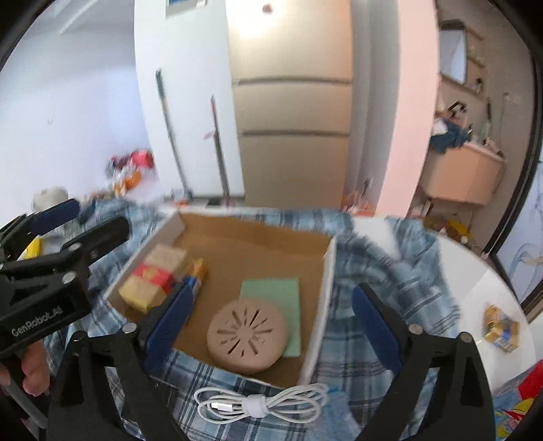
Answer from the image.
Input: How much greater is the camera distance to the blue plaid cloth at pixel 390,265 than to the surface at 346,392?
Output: 0.065 m
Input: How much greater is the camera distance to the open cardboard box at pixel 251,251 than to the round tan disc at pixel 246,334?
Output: 0.112 m
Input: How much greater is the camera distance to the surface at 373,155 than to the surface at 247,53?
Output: 0.523 m
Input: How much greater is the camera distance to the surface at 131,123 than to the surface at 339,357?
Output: 2.194 m
